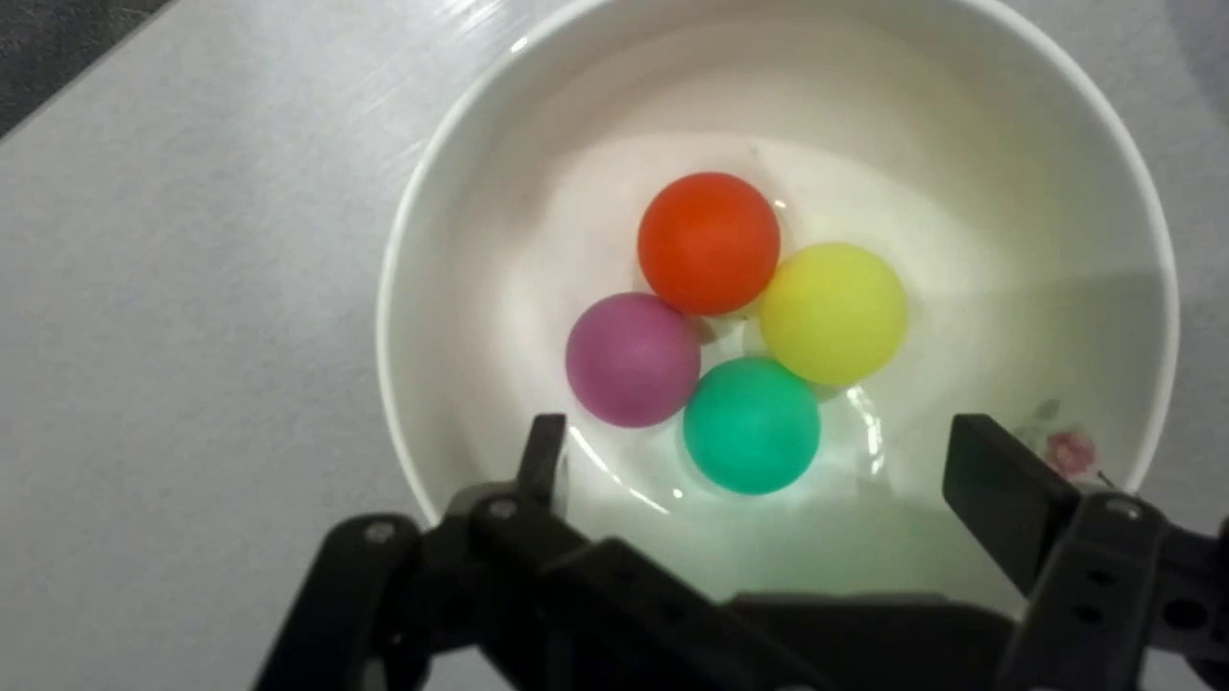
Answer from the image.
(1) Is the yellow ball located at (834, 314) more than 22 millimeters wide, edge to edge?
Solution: Yes
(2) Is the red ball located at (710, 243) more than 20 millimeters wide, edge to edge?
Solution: Yes
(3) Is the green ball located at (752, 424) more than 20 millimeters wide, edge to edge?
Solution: Yes
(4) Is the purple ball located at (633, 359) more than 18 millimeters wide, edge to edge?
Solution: Yes
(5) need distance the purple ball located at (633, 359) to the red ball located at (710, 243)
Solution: The actual distance between the purple ball located at (633, 359) and the red ball located at (710, 243) is close to 3.7 centimeters.
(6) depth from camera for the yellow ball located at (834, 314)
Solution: From where the picture was taken, the yellow ball located at (834, 314) is about 18.4 centimeters away.
